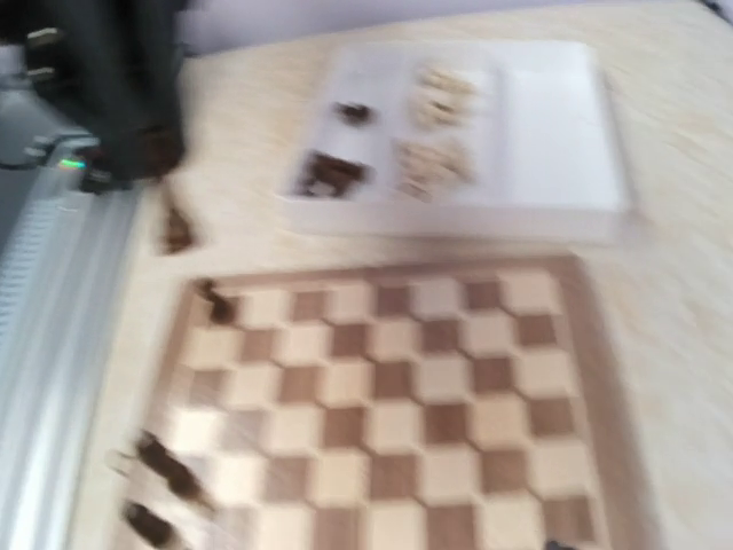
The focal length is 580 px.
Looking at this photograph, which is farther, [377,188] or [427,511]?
[377,188]

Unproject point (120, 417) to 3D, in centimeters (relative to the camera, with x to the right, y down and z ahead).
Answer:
(-16.3, 9.7, 37.4)

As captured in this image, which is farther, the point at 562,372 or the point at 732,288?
the point at 732,288

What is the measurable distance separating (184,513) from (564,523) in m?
0.201

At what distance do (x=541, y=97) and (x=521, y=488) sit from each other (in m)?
0.416

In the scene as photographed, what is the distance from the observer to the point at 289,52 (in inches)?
27.94

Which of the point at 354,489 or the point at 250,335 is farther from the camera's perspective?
the point at 250,335

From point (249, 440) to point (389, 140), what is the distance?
326 mm

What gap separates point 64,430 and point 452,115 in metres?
0.432

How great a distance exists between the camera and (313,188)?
1.649 feet

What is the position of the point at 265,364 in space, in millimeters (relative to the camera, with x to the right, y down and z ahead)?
(-60, 56, 361)

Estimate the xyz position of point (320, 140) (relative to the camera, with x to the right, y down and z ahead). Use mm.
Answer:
(-39, -128, 546)

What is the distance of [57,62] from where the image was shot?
0.180m

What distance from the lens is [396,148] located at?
526 millimetres

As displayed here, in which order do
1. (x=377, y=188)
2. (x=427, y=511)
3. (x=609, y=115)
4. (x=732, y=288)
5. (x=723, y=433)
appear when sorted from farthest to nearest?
1. (x=609, y=115)
2. (x=377, y=188)
3. (x=732, y=288)
4. (x=723, y=433)
5. (x=427, y=511)

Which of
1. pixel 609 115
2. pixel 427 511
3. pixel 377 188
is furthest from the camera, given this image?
pixel 609 115

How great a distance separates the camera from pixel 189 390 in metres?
0.355

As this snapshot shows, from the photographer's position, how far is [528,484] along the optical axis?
289mm

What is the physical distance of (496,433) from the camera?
1.022 ft

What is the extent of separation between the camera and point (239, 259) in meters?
0.464

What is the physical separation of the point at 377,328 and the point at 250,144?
29.0cm

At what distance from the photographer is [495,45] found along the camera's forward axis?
0.595 meters

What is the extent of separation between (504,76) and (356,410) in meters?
0.429
